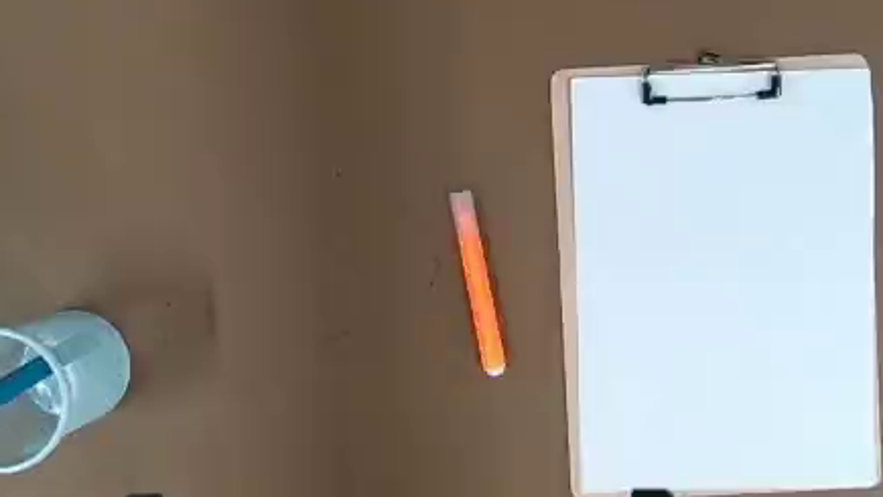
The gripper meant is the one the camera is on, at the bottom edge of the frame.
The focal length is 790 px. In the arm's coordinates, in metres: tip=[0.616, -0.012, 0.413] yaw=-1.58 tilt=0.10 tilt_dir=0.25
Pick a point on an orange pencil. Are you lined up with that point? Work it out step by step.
Orange pencil: pixel (478, 309)
Going straight down, the gripper lands at: (455, 288)
Error right in the picture: about 0.016 m
Error up in the picture: about -0.014 m
Picture right, in the arm's axes = (cos(yaw), sin(yaw)) = (cos(-1.58), sin(-1.58)) = (-0.009, -1.000)
Picture up, in the arm's axes = (-sin(yaw), cos(yaw)) = (1.000, -0.009)
Move = error right * picture right + error up * picture up = 0.016 * (-0.009, -1.000) + (-0.014) * (1.000, -0.009) = (-0.014, -0.016) m
New position = tip + move = (0.616, -0.012) + (-0.014, -0.016) = (0.602, -0.028) m
Distance to move = sqrt((-0.014)^2 + (-0.016)^2) = 0.021 m
Lined up (within 0.02 m)? 0.021 >= 0.02, so no
